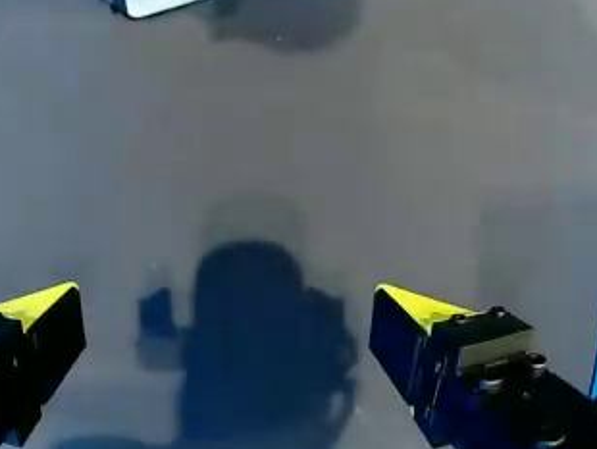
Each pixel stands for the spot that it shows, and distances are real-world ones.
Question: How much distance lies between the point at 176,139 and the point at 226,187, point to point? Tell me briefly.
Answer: The distance is about 4.5 cm.

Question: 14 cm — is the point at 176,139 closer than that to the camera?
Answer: no

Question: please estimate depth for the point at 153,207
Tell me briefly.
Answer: Roughly 24.3 cm.

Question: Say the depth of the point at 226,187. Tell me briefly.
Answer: Estimated at 24.8 cm.

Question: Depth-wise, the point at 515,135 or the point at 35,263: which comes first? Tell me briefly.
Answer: The closer one is the point at 35,263.

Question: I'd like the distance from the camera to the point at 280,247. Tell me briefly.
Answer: Estimated at 25.1 cm.

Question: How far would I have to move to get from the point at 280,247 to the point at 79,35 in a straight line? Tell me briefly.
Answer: Just about 20.8 cm.

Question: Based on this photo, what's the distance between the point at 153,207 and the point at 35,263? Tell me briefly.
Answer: roughly 9.5 cm

